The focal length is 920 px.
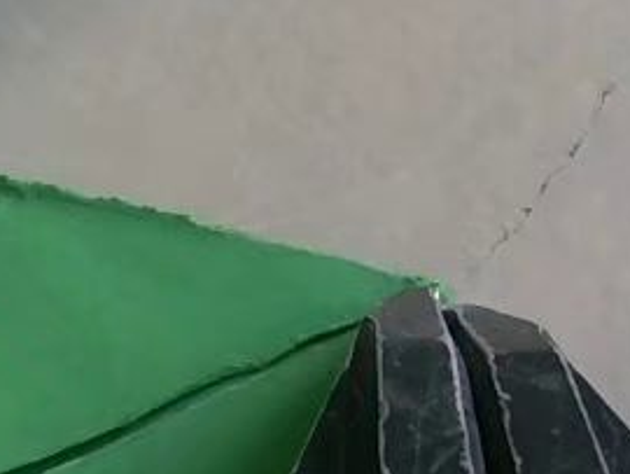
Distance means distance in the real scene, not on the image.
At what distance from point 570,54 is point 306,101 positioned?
3.7 cm

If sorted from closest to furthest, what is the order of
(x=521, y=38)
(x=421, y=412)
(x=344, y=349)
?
(x=421, y=412)
(x=344, y=349)
(x=521, y=38)

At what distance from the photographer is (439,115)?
0.12 m

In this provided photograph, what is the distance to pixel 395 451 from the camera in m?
0.07

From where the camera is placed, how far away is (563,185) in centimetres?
11.4

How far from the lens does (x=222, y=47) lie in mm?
132

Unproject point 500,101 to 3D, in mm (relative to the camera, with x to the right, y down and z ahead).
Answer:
(25, -18, 122)

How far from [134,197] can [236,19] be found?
33 mm

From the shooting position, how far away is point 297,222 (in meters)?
0.12

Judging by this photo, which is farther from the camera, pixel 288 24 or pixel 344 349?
pixel 288 24

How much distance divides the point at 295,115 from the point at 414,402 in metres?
0.06

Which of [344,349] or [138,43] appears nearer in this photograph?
[344,349]

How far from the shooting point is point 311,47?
130 millimetres

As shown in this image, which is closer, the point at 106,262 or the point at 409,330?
the point at 409,330

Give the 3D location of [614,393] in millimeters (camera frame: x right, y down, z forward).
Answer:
(33, 17, 99)

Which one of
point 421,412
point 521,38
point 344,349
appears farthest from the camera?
point 521,38

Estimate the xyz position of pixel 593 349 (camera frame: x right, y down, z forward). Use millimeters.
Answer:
(32, 13, 102)

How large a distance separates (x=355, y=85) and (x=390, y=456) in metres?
0.07

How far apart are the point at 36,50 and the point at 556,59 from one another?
7.5 centimetres

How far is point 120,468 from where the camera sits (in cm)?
9.6

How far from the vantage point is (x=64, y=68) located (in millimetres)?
133

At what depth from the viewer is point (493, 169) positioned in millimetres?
117
